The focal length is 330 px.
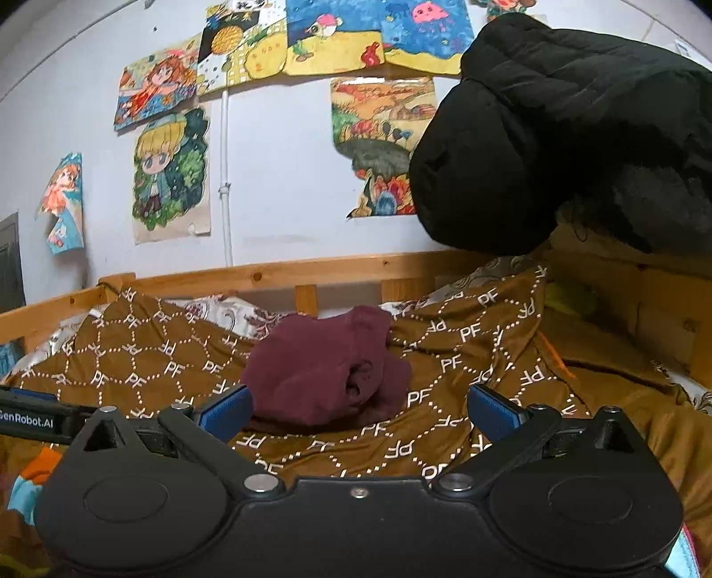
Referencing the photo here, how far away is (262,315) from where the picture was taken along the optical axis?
2.364 feet

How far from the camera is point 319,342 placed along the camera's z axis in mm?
534

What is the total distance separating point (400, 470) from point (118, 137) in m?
1.105

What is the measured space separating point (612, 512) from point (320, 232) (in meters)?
0.774

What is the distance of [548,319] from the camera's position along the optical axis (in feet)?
1.449

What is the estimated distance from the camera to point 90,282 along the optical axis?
0.796 metres

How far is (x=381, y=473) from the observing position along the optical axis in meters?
0.326

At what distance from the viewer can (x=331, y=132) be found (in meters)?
0.720

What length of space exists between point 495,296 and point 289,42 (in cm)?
79.3

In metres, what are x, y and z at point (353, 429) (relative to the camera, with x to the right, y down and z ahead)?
(-0.010, 0.155, 0.402)

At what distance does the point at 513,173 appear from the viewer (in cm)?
39.3

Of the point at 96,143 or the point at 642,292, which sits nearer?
the point at 642,292

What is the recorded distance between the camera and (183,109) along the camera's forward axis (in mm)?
698

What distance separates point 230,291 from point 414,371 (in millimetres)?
477

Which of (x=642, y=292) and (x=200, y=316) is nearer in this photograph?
(x=642, y=292)

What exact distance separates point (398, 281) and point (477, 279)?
18.2 centimetres

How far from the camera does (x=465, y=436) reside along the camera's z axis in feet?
1.022

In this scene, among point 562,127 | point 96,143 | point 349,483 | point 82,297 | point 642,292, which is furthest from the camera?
point 96,143

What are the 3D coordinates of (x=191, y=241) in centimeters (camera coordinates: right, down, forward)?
(-44.0, -16.8, 77.2)

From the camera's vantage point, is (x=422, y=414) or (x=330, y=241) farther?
(x=330, y=241)

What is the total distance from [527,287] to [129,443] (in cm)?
50.1

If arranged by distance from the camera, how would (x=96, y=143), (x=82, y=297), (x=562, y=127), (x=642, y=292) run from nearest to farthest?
(x=562, y=127) < (x=642, y=292) < (x=82, y=297) < (x=96, y=143)

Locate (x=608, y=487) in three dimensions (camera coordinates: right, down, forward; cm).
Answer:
(4.8, 3.5, 4.4)
